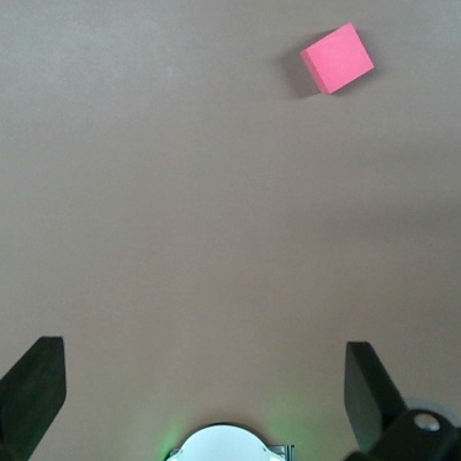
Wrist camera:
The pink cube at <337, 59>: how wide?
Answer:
6.7 cm.
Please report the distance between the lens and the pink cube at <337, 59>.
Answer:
55.7 cm.
